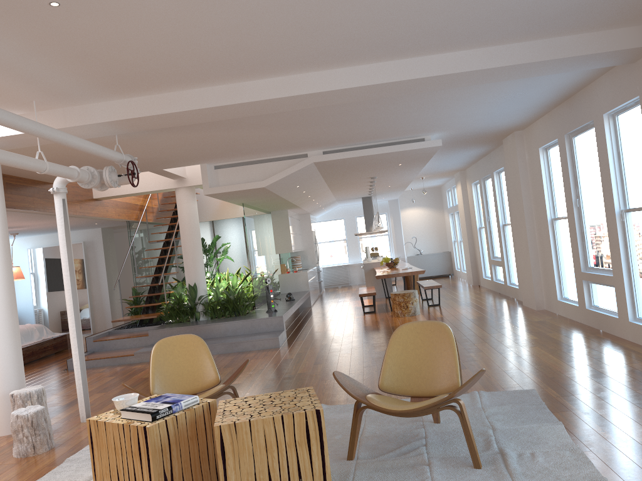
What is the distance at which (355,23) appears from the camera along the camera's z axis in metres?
3.73

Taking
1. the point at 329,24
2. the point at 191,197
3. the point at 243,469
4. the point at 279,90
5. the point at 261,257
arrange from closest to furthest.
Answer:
the point at 243,469
the point at 329,24
the point at 279,90
the point at 191,197
the point at 261,257

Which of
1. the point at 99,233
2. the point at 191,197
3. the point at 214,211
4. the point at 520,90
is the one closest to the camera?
the point at 520,90

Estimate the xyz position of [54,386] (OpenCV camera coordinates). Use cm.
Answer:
(-332, 182, 694)

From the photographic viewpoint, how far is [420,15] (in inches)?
147

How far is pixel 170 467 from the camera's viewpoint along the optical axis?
2.96m

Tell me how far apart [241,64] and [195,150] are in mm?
2807

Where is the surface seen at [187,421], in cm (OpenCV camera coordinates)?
(-74, 100, 307)

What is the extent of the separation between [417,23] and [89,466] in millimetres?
3842

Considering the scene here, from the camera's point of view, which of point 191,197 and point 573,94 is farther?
point 191,197

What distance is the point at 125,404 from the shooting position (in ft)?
10.4

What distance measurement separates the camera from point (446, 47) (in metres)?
4.44

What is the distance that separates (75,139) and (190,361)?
2024 millimetres

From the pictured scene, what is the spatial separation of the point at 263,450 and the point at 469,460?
4.10 ft

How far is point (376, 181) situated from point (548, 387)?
24.4ft

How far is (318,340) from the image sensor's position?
26.2ft

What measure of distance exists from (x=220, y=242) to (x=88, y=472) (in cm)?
989

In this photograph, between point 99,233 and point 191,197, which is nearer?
point 191,197

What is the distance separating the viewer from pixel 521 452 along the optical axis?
322 centimetres

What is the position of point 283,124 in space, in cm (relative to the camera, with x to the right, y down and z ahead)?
(-41, -126, 608)

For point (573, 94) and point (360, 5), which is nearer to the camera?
point (360, 5)

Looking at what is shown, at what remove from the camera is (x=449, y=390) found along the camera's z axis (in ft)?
11.6

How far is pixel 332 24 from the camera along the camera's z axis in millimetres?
3699
